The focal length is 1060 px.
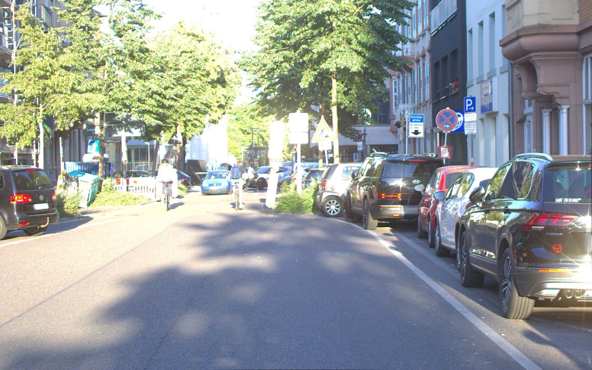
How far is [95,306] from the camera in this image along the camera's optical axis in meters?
11.6

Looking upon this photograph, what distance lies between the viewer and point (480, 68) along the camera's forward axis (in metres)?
39.8

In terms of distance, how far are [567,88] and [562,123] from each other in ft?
6.15

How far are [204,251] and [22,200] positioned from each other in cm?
558

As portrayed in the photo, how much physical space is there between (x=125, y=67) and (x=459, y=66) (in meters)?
14.4

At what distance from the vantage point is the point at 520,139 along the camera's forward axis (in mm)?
31516

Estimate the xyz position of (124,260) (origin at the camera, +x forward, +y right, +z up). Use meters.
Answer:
(17.52, -2.82, -1.31)

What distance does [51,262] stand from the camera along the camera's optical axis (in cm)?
1757

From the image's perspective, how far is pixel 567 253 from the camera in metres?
9.68

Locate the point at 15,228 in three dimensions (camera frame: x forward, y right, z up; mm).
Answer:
(22953, -6044, -1021)

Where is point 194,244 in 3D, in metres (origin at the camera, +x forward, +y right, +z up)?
(20.83, -1.96, -1.23)

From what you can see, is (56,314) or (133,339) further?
(56,314)

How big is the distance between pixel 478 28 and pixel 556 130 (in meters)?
13.9

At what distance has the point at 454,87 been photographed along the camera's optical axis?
45.3 m

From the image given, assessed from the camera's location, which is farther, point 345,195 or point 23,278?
point 345,195

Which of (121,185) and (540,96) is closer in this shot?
(540,96)

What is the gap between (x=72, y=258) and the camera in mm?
18108

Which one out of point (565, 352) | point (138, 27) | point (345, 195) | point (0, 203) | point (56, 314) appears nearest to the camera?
point (565, 352)

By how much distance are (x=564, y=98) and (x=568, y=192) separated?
1556cm

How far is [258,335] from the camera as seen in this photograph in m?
9.64

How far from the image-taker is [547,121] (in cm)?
2874

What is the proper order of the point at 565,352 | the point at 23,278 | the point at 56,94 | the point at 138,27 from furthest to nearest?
the point at 138,27
the point at 56,94
the point at 23,278
the point at 565,352

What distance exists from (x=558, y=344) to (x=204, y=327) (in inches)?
130
